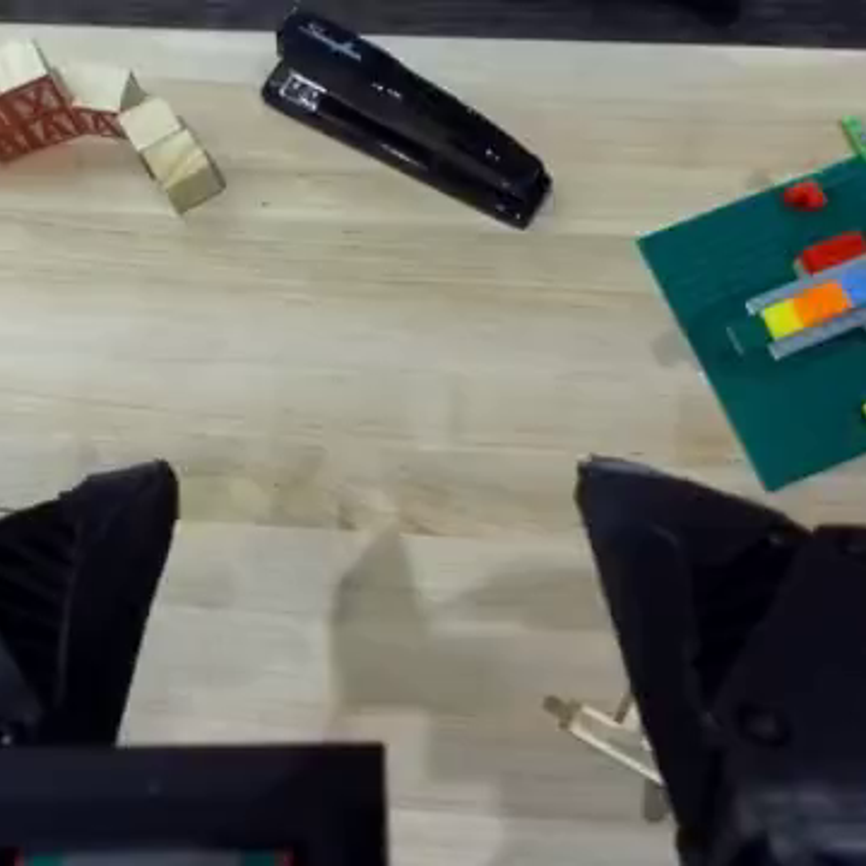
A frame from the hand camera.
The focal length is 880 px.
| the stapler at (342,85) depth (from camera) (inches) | 19 |
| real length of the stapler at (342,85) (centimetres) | 17 |
